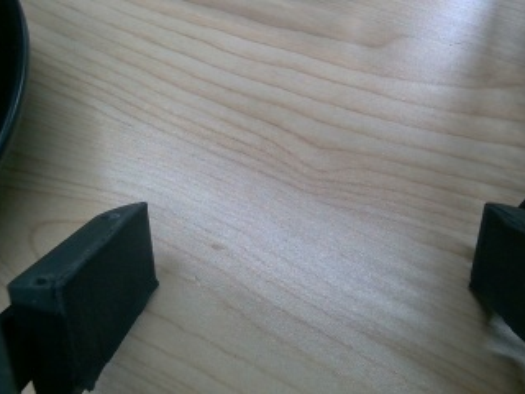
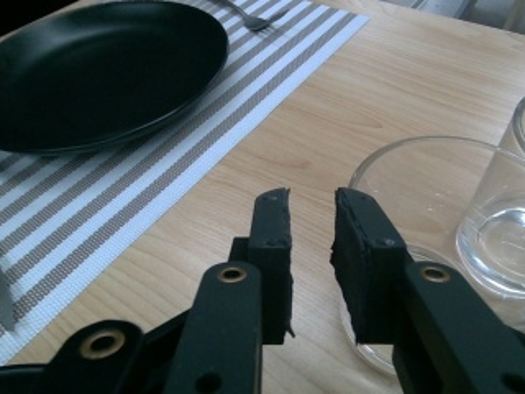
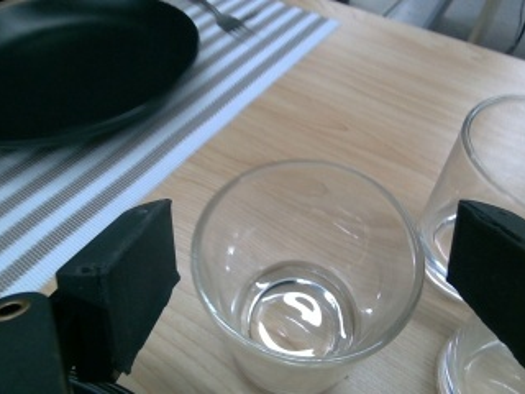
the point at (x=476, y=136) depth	15.6 centimetres
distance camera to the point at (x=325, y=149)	25.5 centimetres
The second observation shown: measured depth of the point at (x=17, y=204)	24.3 centimetres
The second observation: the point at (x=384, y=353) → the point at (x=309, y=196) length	9.9 centimetres
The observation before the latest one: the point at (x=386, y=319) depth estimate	7.8 centimetres
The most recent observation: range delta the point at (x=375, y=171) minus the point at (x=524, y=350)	17.3 centimetres
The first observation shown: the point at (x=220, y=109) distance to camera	12.8 centimetres
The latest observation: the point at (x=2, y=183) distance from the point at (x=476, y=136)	28.2 centimetres
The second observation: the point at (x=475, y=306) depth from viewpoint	6.0 centimetres
